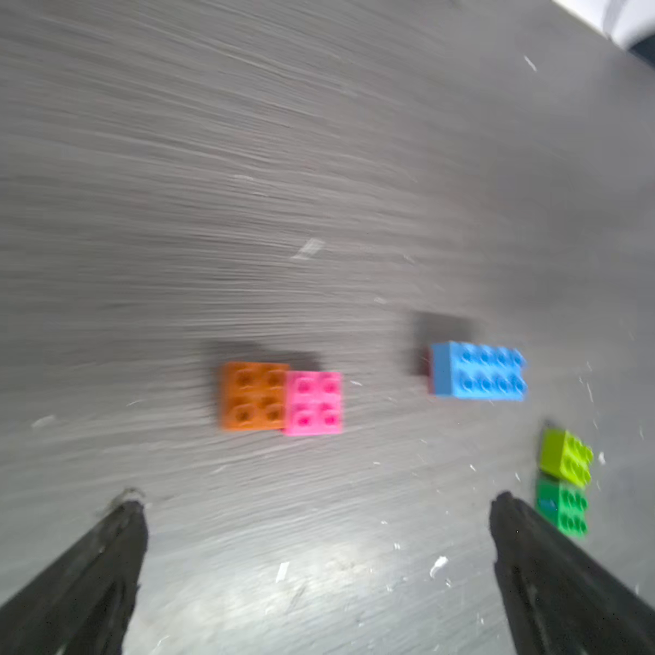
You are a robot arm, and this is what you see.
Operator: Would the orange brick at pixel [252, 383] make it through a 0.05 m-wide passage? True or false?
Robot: true
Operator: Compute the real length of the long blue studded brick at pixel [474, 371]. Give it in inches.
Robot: 2.4 in
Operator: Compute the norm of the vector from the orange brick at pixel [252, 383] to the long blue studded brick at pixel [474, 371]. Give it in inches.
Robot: 5.5 in
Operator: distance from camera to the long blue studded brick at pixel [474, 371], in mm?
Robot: 231 mm
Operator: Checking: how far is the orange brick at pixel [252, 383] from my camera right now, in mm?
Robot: 187 mm
